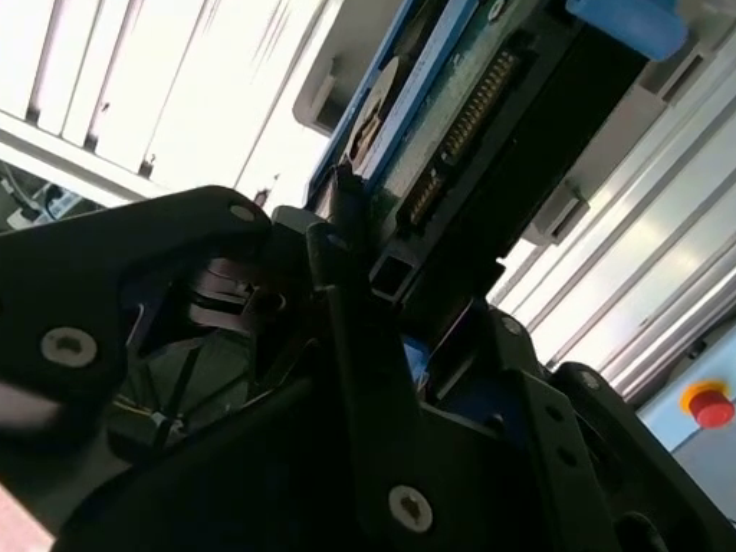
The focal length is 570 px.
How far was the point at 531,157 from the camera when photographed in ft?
0.348

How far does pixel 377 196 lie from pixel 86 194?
1.094 ft

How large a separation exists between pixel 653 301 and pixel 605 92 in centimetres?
40.5

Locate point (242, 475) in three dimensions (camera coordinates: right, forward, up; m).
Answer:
(-0.015, 0.067, -0.023)

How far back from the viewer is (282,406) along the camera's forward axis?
8.0cm

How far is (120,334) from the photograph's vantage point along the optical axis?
0.072 m

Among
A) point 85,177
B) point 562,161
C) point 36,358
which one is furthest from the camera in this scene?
point 85,177

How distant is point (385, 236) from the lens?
4.76 inches

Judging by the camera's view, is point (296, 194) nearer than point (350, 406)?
No

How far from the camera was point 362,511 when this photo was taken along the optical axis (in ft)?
0.203

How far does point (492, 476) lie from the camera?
3.31 inches

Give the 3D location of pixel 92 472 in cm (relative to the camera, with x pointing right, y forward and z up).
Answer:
(-3.2, 6.5, -2.3)

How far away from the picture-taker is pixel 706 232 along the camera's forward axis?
0.423m

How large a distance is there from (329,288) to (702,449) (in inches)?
20.42

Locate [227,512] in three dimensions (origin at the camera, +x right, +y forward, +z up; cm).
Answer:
(-1.5, 6.2, -2.6)

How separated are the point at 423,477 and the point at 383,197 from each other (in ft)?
0.264

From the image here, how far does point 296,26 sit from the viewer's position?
34.6 centimetres

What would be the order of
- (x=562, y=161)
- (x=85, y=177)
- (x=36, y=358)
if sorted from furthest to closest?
1. (x=85, y=177)
2. (x=562, y=161)
3. (x=36, y=358)

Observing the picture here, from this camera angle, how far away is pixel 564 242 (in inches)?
16.84

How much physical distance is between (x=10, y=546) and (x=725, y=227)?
47.4 cm

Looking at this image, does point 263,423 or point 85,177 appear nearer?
point 263,423

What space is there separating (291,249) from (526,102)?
53mm

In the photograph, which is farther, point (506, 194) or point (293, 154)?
point (293, 154)
